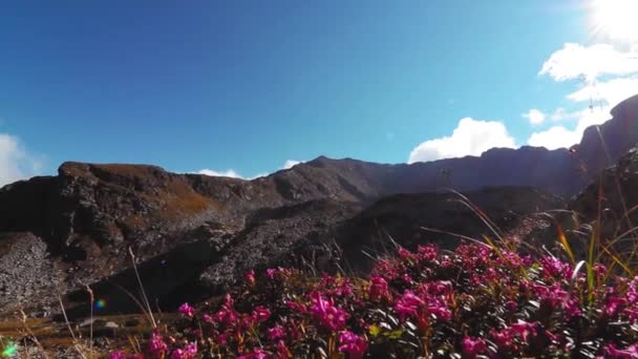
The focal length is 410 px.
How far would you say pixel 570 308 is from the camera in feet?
9.14

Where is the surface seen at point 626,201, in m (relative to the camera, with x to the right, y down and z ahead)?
(10.33, 0.72, 13.73)

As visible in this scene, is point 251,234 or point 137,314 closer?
point 137,314

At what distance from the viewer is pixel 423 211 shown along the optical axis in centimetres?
5791

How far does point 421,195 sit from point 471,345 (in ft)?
228

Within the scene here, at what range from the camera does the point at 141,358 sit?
9.84ft

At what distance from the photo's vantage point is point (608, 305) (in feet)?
9.09

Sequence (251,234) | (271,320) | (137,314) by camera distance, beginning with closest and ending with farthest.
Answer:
(271,320)
(137,314)
(251,234)

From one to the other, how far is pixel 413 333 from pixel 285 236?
64912 millimetres

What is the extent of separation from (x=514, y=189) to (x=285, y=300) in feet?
218

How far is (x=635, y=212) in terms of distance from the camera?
1190 centimetres

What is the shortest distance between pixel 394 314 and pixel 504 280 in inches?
52.3

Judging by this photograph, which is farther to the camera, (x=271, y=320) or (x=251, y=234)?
(x=251, y=234)

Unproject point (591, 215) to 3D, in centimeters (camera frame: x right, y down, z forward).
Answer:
(960, 128, 1444)

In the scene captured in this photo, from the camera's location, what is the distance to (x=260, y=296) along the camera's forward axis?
5.91m

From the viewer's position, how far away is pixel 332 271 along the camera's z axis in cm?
3828

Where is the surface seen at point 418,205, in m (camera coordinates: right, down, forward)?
(15.02, 3.89, 62.03)

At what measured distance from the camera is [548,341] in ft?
8.39

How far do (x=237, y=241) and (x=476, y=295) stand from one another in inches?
2659

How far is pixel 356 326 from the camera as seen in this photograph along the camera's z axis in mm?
3744

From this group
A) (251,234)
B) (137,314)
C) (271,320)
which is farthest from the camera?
(251,234)

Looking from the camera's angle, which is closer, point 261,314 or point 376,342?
point 376,342

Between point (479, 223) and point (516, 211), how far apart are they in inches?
279
